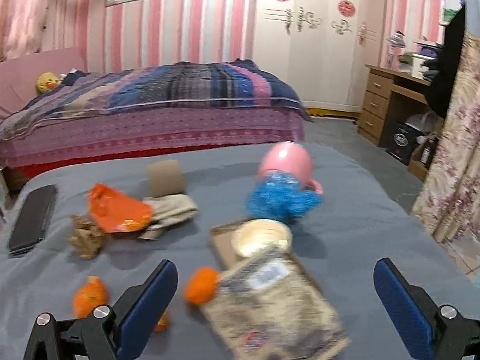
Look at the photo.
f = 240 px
Is the width of the blue pompom at x=277, y=199 above 100mm? Return a boolean. Answer: false
What's the distance from my viewpoint to the pink mug at x=286, y=157? Answer: 346mm
